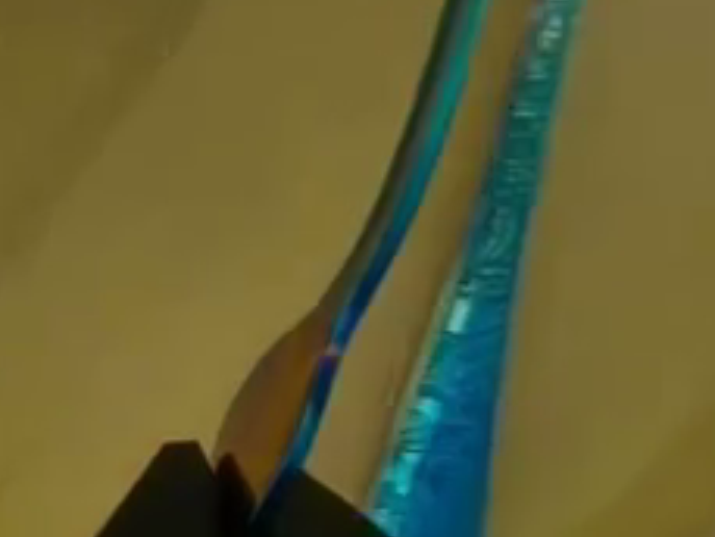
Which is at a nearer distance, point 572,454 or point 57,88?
point 57,88

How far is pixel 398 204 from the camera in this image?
0.476ft

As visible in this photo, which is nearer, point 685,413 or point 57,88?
point 57,88

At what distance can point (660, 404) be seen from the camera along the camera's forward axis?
0.160 m

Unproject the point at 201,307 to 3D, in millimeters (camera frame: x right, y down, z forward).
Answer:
(-23, 6, 146)

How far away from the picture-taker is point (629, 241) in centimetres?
15.2

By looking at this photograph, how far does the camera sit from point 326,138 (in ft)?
0.463

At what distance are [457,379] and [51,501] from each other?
0.212ft

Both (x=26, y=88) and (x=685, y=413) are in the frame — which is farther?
(x=685, y=413)

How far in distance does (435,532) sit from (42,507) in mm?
61

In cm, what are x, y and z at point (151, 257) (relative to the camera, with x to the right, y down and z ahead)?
(-3.0, -0.2, 14.2)

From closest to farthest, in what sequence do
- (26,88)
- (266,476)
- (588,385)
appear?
(266,476) → (26,88) → (588,385)

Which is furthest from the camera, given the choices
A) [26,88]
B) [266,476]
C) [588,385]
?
[588,385]

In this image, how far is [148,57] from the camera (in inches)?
5.29

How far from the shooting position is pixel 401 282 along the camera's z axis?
0.485 ft

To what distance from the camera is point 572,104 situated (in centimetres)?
14.5

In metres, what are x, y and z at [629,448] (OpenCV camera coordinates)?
(0.040, 0.027, 0.162)

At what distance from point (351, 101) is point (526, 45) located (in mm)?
24

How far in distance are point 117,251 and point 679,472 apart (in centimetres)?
9.1

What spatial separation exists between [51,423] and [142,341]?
0.019 meters

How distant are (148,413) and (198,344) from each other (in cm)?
1.3

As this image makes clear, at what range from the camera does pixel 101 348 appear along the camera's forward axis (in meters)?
0.145

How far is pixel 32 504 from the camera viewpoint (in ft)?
0.495
